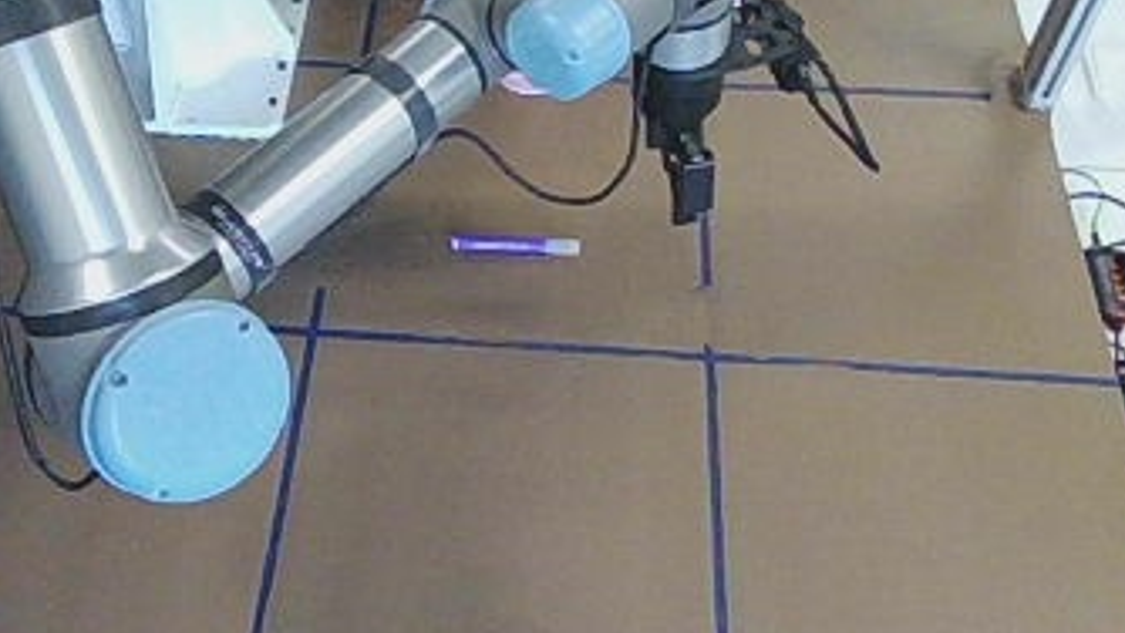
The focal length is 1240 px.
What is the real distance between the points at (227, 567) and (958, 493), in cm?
67.3
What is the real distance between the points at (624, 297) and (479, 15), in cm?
43.7
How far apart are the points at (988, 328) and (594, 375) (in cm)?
40.8
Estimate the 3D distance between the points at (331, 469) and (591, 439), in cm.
24.6
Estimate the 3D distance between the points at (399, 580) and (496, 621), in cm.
9.5
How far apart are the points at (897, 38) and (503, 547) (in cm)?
84.6
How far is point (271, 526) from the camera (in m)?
1.127
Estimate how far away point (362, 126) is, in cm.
88.0
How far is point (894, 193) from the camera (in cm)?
136.6
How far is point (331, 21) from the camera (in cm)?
152.9
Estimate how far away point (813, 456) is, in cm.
117.5
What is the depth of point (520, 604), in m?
1.085
